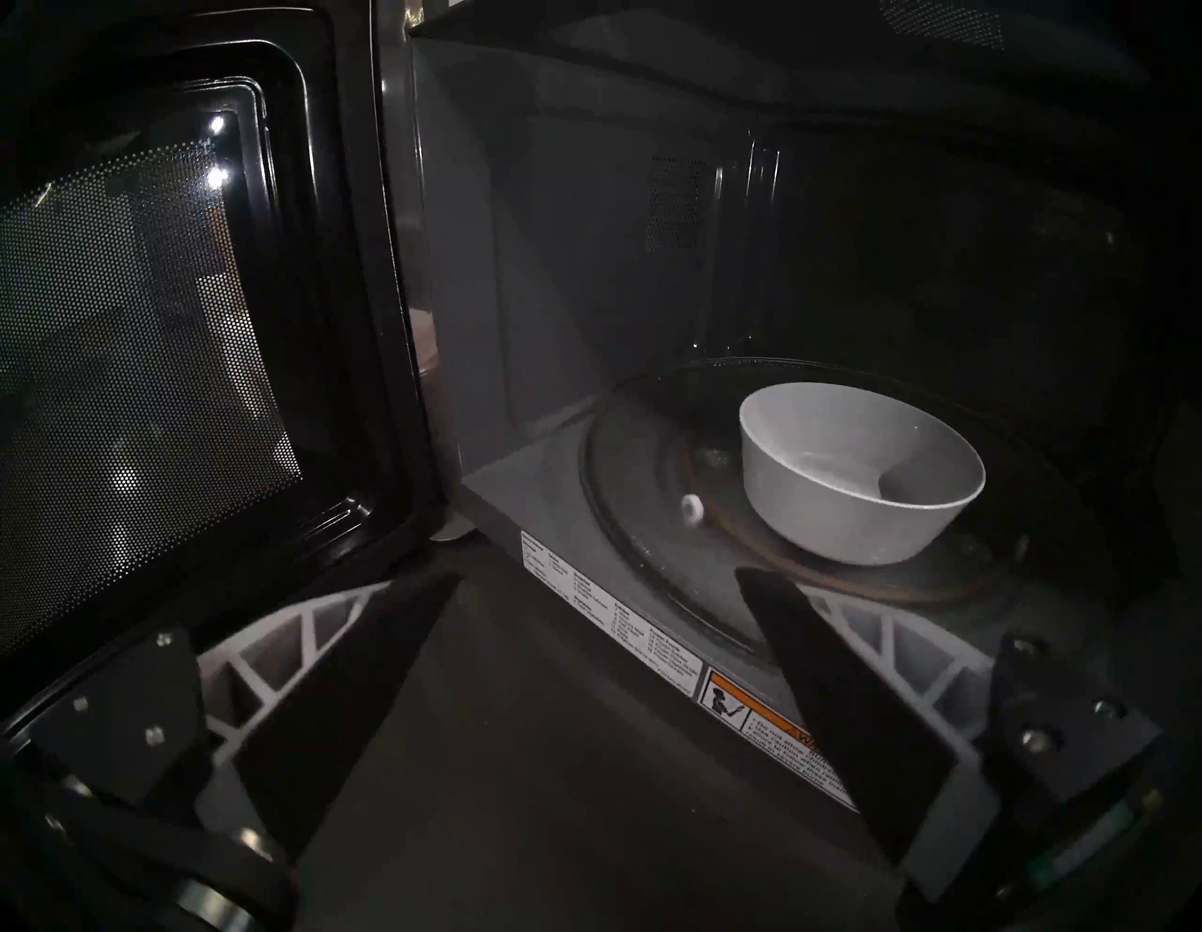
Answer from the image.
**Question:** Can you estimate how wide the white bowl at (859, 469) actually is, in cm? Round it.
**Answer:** 10cm

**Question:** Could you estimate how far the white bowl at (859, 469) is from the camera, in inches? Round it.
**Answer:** 10in

